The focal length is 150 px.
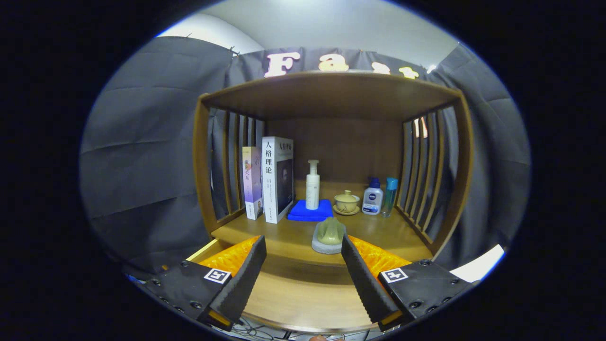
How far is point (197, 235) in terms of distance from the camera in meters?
0.705

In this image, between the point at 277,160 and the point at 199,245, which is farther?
the point at 199,245

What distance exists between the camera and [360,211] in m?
0.488

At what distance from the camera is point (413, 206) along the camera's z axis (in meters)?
0.367

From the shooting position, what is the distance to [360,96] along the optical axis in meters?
0.273

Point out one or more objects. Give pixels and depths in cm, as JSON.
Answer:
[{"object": "wooden cabinet", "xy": [331, 94], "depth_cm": 28.1}, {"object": "blue cloth", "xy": [310, 212], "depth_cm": 45.0}]

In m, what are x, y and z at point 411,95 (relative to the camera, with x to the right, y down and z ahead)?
(0.206, -0.183, 0.210)

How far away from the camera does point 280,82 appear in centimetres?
22.1

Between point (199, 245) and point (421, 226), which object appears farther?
point (199, 245)

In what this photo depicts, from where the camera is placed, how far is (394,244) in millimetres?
286

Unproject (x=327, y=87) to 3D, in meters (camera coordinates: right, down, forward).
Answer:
(0.040, -0.191, 0.242)

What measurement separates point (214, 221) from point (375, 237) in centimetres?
41.4

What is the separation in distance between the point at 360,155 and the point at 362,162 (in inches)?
1.21

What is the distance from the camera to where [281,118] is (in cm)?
52.8

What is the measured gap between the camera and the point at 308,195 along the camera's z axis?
494mm

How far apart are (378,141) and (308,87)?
0.359 m

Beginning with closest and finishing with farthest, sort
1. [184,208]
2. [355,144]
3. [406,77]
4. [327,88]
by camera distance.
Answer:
1. [406,77]
2. [327,88]
3. [355,144]
4. [184,208]

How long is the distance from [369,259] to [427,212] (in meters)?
0.319
